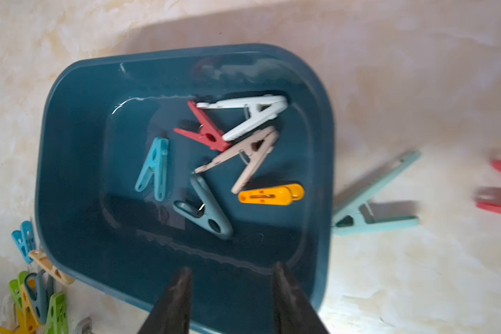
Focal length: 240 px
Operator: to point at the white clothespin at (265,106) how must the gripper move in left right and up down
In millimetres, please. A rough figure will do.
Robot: 25 mm right and 26 mm up should do it.
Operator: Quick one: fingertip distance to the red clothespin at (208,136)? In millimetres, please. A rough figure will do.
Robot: I estimate 133 mm.
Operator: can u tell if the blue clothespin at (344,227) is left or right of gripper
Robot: Right, no doubt.
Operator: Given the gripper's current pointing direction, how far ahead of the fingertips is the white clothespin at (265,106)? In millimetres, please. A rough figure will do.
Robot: Looks like 129 mm.
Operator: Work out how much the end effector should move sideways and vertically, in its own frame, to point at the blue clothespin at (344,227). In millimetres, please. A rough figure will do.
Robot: The in-plane displacement from the gripper axis to the blue clothespin at (344,227) amounts to 77 mm right and 36 mm down.
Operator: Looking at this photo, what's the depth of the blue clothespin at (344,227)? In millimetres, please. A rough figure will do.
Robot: 169 mm.
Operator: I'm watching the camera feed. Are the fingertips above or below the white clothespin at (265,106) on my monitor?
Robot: The fingertips appear below the white clothespin at (265,106) in the photo.
